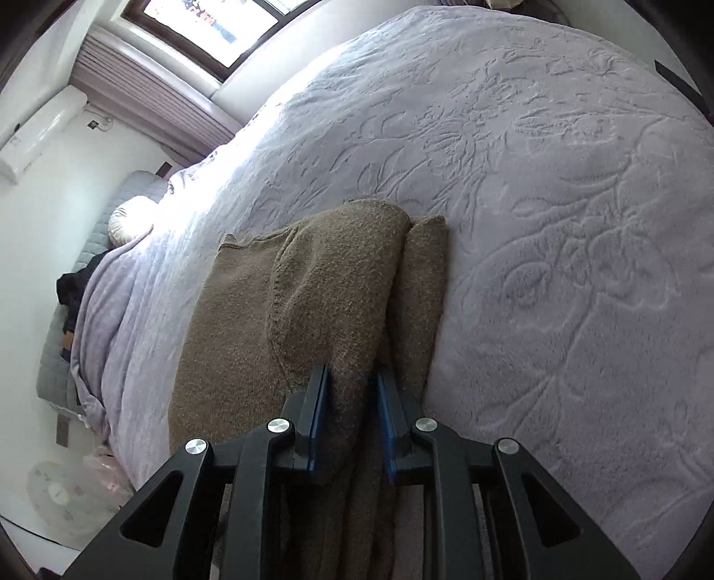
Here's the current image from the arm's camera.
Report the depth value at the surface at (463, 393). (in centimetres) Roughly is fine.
Maybe 10 centimetres.
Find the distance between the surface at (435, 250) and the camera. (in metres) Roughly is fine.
The depth is 0.13 metres.
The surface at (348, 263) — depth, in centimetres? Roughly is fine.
Roughly 13 centimetres from the viewpoint.
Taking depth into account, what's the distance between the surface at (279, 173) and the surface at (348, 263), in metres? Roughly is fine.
Close to 0.29 metres.
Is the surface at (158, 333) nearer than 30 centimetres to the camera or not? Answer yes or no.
no
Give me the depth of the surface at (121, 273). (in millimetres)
Roughly 893 millimetres from the viewpoint.
